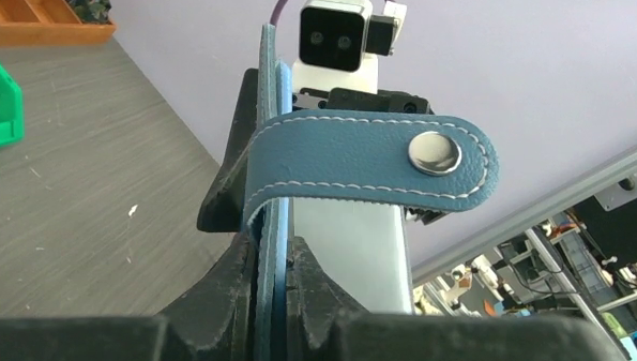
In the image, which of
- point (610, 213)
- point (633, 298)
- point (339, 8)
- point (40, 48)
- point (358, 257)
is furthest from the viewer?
point (633, 298)

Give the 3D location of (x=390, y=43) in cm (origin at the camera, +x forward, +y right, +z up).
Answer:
(28.9, 4.3, 8.4)

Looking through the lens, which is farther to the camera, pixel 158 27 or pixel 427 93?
pixel 158 27

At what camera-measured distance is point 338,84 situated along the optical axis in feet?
0.999

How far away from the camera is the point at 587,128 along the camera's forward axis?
2.633ft

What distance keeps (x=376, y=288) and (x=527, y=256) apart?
95.0cm

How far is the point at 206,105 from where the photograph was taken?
3.040ft

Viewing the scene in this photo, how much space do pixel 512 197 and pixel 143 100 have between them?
707 mm

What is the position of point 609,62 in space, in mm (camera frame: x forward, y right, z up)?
(766, 454, 185)

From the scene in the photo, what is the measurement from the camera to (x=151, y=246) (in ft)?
2.205

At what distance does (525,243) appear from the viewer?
103.9 cm

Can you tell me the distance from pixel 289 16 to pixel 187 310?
2.702 ft

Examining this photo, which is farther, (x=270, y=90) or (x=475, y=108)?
(x=475, y=108)

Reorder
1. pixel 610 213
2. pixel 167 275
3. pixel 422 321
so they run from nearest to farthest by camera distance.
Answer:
pixel 422 321
pixel 167 275
pixel 610 213

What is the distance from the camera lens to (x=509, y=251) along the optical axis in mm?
1036

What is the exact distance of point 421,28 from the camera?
0.803 metres

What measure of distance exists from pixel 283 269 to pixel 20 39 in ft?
2.481

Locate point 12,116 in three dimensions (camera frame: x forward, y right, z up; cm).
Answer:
(53.9, -38.1, 8.0)

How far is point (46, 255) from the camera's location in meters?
0.527

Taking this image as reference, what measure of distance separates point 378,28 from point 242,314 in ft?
0.788

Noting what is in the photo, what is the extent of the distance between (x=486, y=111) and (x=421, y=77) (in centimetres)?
12.6

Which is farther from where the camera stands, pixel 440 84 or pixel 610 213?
pixel 610 213

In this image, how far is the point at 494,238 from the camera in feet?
2.898
